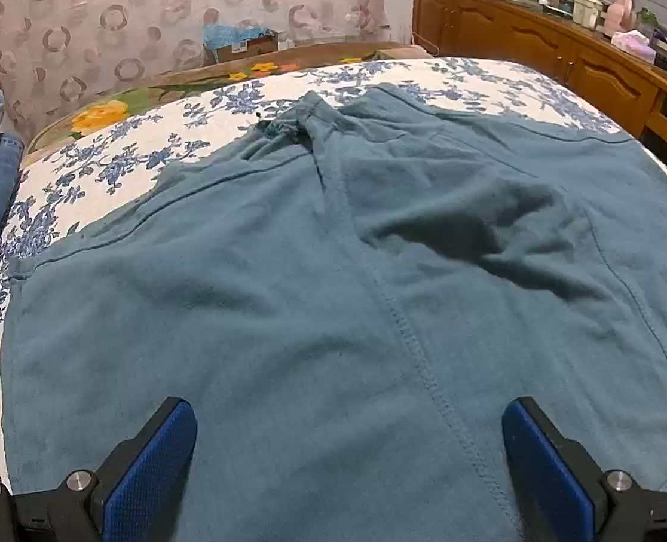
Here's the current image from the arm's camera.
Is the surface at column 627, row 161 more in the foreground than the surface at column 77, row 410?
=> No.
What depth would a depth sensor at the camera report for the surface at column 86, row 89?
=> ~139.0 cm.
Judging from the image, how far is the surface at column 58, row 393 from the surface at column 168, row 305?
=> ~6.0 cm.
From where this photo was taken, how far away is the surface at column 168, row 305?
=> ~13.1 cm.
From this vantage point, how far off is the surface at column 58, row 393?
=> ~10.8 cm.
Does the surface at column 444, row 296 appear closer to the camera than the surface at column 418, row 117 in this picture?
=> Yes.
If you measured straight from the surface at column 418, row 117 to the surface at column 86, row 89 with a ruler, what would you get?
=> ~193.9 cm.
